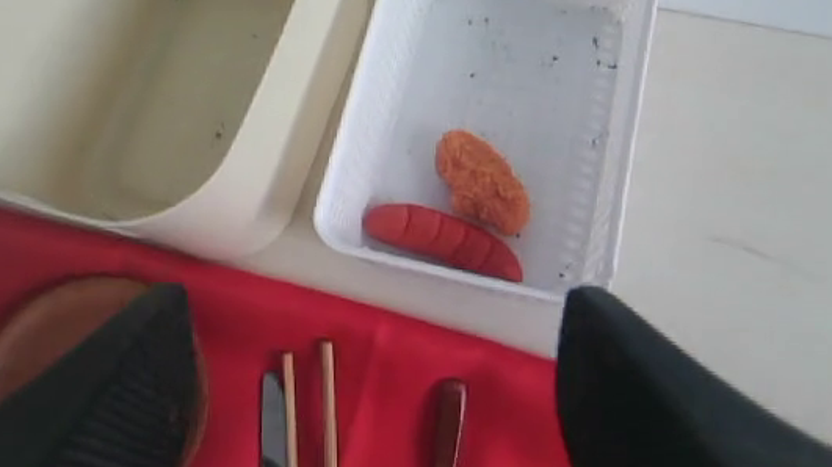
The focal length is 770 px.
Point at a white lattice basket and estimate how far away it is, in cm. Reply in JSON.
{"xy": [513, 14], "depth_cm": 50.1}
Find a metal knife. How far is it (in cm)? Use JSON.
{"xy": [273, 400], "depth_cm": 44.0}
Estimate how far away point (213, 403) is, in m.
0.45
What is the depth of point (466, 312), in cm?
44.4
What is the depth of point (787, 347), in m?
0.41
